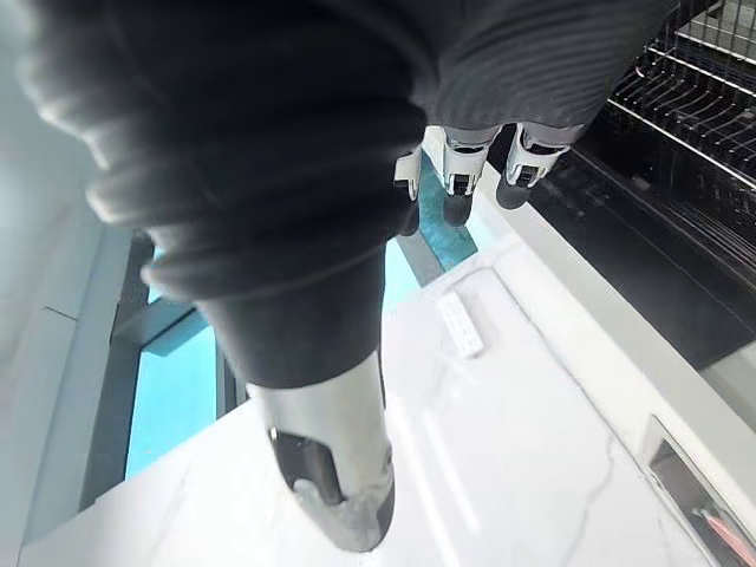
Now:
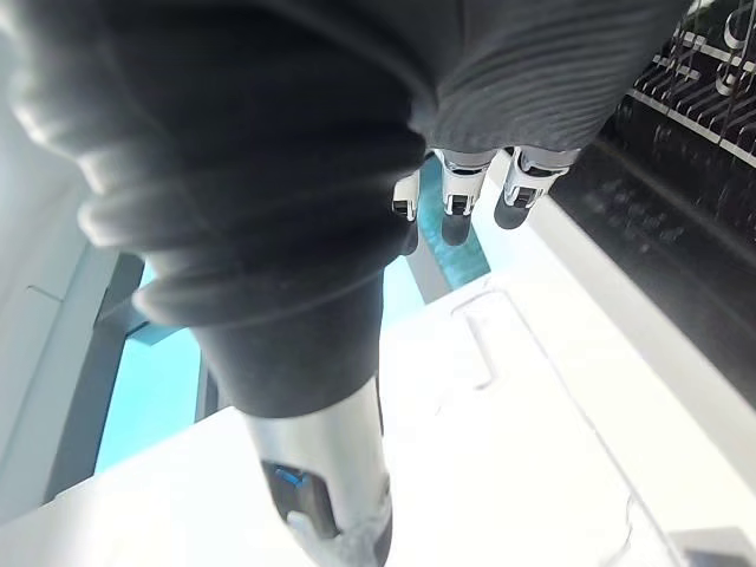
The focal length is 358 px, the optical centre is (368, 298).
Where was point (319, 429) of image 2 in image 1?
moved
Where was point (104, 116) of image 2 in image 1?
on the gripper
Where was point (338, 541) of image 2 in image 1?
moved
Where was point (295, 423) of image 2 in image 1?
moved
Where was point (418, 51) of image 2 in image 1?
on the gripper
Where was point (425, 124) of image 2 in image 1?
on the gripper
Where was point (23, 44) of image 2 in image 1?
on the gripper
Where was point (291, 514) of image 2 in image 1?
on the gripper
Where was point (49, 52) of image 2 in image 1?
on the gripper
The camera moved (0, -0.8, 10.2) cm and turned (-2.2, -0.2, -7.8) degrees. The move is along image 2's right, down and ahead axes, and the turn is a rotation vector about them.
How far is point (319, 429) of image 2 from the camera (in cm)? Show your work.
In image 1: it moved, so can't triangulate
Depth ≈ 6.6 cm
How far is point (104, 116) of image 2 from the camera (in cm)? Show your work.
In image 1: it moves with the camera, so can't triangulate
Depth ≈ 4.3 cm
